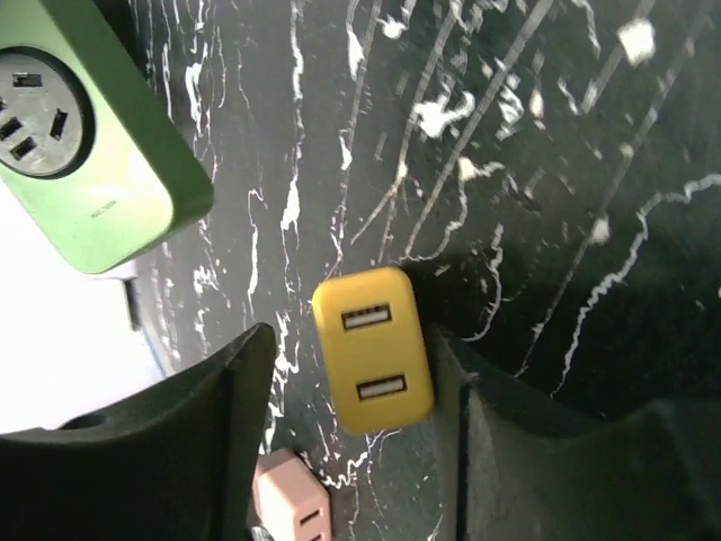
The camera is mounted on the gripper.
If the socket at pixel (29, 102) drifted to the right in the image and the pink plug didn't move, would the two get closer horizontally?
yes
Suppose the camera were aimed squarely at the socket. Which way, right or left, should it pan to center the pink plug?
right
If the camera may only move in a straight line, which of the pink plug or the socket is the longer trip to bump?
the pink plug
